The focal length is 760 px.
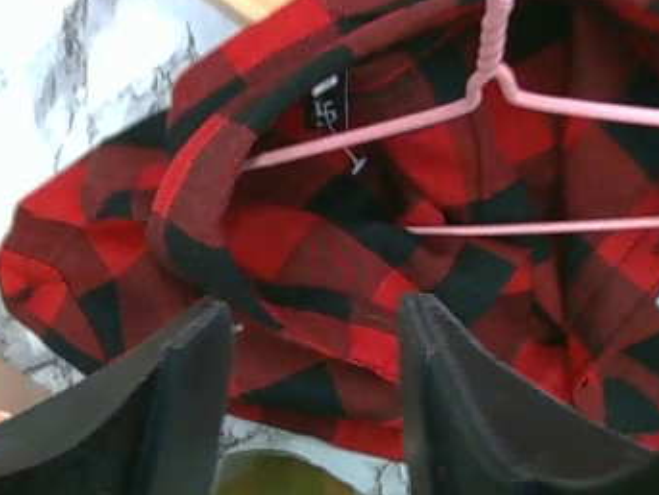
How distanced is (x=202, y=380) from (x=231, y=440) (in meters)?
0.273

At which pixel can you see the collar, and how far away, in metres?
[314,319], 0.278 metres

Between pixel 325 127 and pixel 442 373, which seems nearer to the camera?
pixel 442 373

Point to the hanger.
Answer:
[500, 33]

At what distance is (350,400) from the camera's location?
0.330 m

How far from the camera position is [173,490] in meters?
0.098

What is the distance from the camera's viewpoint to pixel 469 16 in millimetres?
273

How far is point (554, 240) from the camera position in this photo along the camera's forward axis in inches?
12.51

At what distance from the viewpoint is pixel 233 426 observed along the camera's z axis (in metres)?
0.377

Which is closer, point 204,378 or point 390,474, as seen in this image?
point 204,378

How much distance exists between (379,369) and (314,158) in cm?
8.5

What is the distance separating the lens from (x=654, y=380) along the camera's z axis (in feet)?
1.099

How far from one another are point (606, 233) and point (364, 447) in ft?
0.494

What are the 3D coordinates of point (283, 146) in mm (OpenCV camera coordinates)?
(-17, -37, 272)

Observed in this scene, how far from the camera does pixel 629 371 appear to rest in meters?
0.333

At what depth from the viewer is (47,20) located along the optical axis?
0.354 meters

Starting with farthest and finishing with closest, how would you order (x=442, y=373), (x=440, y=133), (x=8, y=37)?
1. (x=8, y=37)
2. (x=440, y=133)
3. (x=442, y=373)

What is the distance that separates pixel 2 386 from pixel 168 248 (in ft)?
0.510

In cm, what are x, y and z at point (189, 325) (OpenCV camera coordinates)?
(-2.3, 1.2, 12.3)
